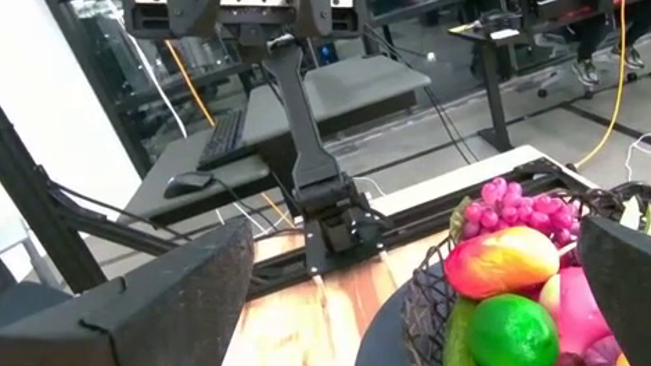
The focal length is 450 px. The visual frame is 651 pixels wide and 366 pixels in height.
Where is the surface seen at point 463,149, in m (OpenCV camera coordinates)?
(0.921, -0.226, 2.901)

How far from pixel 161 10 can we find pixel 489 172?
2.069 ft

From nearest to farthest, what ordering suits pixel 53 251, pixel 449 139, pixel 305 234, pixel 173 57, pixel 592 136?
1. pixel 53 251
2. pixel 305 234
3. pixel 592 136
4. pixel 449 139
5. pixel 173 57

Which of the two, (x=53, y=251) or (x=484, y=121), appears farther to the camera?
(x=484, y=121)

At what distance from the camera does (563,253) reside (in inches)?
15.99

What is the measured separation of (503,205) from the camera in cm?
44.8

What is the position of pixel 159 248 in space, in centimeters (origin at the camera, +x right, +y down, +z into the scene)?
(-23.4, 9.3, 68.1)

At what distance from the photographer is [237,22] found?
37.5cm

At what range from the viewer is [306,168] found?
2.156 feet

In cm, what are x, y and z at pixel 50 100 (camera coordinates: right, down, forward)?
(-177.1, -54.2, 310.5)

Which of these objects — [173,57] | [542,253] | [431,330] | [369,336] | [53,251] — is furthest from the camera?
[173,57]

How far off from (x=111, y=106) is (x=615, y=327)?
12.934 ft

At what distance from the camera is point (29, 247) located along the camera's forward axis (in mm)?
1733

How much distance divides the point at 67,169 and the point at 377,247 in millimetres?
2999

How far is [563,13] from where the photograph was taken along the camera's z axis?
2.04 m

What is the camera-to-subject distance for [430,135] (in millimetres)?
3275

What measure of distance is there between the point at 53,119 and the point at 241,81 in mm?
1261

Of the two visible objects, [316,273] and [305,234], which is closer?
[316,273]

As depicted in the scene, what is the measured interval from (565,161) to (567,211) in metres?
2.19

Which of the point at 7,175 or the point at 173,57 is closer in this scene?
the point at 7,175

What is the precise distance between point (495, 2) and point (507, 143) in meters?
1.44

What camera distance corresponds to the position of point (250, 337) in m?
0.64

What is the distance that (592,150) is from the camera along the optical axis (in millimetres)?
2352
